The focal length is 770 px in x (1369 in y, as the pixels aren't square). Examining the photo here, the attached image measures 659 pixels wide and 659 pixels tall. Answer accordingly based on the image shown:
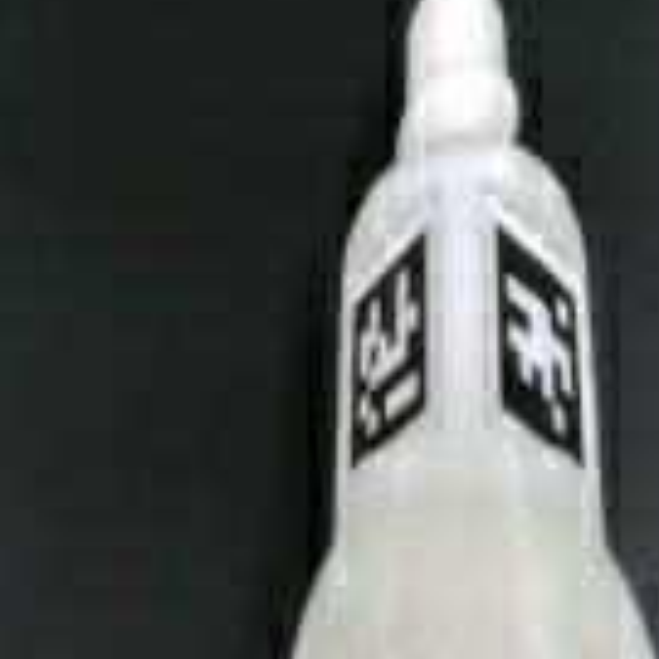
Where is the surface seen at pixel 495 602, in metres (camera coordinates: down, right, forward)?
(0.021, 0.022, 0.105)

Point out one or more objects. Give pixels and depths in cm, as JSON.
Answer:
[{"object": "bulb", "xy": [456, 578], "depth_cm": 10.7}, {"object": "black table", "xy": [17, 334], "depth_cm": 18.3}]

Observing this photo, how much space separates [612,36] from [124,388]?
0.122 m

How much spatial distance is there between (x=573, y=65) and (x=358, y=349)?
0.246ft

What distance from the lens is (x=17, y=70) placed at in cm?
20.0

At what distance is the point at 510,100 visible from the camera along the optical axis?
0.155m

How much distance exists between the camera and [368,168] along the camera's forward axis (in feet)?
0.603

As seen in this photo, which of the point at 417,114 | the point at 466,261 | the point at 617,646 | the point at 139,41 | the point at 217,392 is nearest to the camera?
the point at 617,646

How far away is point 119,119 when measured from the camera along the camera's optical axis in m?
0.194

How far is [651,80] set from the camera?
0.182 m

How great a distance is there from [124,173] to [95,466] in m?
0.043

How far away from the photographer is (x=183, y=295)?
181mm

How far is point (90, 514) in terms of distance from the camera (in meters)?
0.171

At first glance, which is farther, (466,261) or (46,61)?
(46,61)

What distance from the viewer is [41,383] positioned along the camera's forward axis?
18.0cm

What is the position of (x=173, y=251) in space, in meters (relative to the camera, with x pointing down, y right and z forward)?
(-0.011, -0.038, 0.184)

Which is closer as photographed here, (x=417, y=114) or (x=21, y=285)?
(x=417, y=114)
